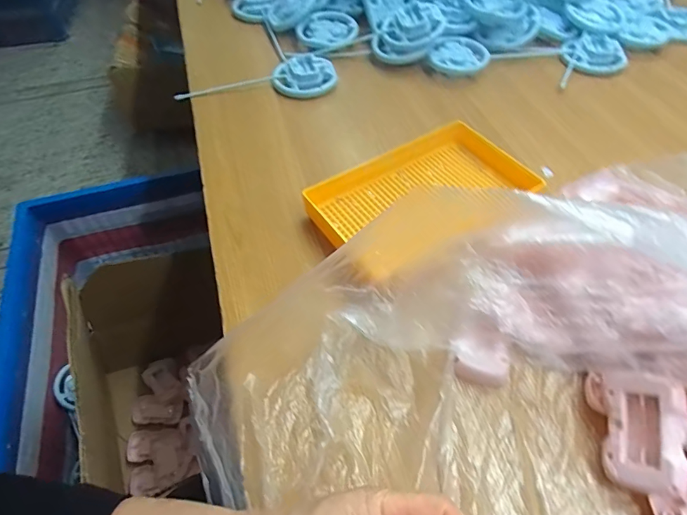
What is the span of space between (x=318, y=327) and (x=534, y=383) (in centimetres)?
20.2

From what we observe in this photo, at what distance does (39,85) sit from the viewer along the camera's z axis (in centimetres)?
218.3

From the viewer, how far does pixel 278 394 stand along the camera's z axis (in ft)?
1.228

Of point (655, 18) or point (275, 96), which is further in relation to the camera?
point (655, 18)

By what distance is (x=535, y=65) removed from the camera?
0.738 m

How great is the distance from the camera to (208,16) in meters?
0.871

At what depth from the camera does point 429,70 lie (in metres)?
0.727

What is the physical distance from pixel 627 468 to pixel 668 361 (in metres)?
0.087

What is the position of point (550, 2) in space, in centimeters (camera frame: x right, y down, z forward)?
(37.6, -46.3, 78.9)

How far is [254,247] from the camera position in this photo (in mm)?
500

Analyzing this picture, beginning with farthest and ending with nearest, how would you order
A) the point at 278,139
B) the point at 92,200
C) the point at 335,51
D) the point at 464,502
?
the point at 92,200 > the point at 335,51 > the point at 278,139 > the point at 464,502

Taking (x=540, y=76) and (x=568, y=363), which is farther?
(x=540, y=76)

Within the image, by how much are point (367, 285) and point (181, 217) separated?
3.000 ft

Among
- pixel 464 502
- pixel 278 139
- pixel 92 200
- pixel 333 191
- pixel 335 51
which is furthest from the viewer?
pixel 92 200

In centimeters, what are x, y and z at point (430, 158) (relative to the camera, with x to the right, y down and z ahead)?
(11.1, -12.7, 55.6)

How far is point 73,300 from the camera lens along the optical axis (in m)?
0.622

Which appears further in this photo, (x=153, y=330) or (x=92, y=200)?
(x=92, y=200)

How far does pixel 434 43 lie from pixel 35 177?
1.735 meters

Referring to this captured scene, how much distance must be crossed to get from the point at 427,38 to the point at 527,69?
0.181m

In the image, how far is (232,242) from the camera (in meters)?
0.494

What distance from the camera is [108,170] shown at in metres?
1.889

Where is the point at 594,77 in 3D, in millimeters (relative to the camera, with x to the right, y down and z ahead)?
(412, -296, 712)

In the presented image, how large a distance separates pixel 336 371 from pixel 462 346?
115mm
